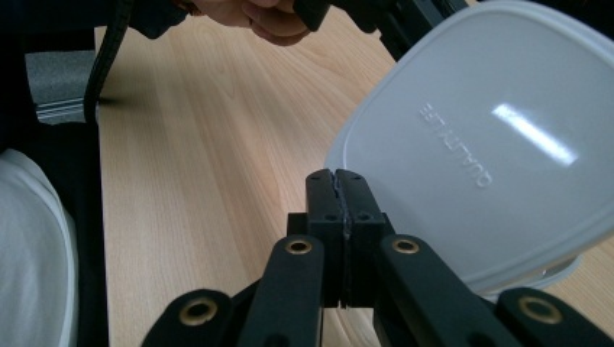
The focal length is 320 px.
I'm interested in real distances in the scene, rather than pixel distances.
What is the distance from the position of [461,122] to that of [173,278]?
19.1 cm

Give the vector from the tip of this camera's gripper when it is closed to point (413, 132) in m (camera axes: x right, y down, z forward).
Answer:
(0.025, -0.020, -0.012)

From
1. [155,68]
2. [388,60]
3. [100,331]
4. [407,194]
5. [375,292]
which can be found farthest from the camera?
[388,60]

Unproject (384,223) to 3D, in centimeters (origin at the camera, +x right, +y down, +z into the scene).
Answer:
(1.9, 1.3, 7.8)

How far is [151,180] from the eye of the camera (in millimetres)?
250

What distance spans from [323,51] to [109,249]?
1.054ft

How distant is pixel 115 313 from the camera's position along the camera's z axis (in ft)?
0.611

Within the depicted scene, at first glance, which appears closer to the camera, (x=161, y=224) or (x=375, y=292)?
(x=375, y=292)

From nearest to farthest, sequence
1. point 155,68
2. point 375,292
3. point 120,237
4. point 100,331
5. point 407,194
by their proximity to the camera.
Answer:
point 375,292 < point 407,194 < point 100,331 < point 120,237 < point 155,68

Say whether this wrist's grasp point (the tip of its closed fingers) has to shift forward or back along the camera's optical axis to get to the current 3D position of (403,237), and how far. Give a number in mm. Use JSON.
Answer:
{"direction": "back", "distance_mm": 38}

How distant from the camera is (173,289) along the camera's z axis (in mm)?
198

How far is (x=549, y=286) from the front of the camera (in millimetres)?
218

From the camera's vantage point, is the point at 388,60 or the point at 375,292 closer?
the point at 375,292

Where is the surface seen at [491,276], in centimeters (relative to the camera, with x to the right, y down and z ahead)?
(4.9, 2.8, 8.3)

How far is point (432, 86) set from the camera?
3.74 inches

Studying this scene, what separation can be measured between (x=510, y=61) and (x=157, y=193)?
0.775 feet

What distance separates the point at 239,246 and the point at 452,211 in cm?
16.2

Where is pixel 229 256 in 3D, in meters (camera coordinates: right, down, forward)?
(-0.052, 0.057, 0.214)

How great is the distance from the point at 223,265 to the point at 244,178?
2.97 inches

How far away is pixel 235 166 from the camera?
266 millimetres

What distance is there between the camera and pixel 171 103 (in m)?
0.312

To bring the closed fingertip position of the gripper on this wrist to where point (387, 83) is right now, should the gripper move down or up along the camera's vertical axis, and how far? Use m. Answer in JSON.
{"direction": "up", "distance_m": 0.039}

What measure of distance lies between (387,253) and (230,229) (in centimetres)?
17.8

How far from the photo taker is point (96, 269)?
0.218 meters

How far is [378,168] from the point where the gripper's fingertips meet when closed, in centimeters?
2.0

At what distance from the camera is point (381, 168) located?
0.114 m

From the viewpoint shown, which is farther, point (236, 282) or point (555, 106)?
point (236, 282)
